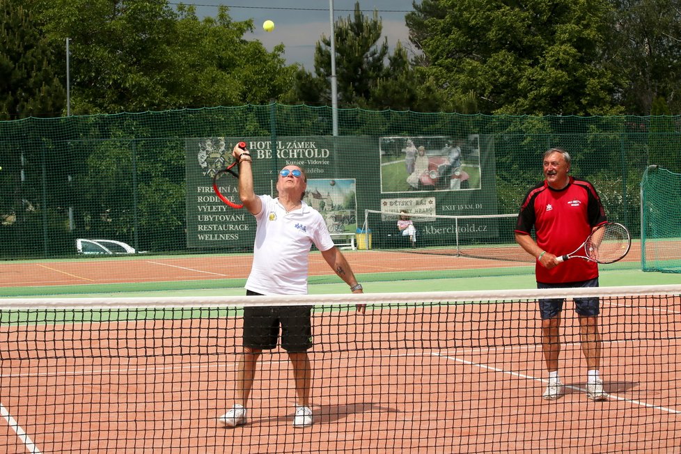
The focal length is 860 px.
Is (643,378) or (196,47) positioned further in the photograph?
(196,47)

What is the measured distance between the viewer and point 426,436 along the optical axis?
189 inches

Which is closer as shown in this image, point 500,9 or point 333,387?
point 333,387

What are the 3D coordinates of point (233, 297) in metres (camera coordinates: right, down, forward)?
(-0.60, 0.40, 4.81)

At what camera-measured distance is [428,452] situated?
450cm

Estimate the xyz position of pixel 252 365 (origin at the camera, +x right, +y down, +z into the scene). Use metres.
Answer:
(-0.53, 0.84, 5.17)

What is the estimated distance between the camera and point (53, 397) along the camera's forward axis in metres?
6.11

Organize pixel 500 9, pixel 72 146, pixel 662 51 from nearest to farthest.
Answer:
pixel 72 146, pixel 500 9, pixel 662 51

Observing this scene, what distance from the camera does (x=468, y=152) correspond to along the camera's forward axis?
72.8 feet

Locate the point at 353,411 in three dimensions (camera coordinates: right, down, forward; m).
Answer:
(0.08, 1.17, 5.44)

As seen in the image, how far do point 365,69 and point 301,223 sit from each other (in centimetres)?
2623

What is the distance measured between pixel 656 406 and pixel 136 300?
10.8 ft

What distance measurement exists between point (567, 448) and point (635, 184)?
19.5 m

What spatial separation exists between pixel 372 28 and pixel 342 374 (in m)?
25.6

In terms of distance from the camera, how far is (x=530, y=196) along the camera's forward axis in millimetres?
5965

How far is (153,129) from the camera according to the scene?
20062 mm

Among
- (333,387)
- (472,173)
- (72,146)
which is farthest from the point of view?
(472,173)

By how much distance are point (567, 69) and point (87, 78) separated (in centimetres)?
2045

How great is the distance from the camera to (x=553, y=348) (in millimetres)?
5797

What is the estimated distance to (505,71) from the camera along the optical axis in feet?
124

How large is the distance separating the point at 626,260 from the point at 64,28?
24.7 meters

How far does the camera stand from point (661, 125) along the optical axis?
74.6ft

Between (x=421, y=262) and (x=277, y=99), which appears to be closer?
(x=421, y=262)
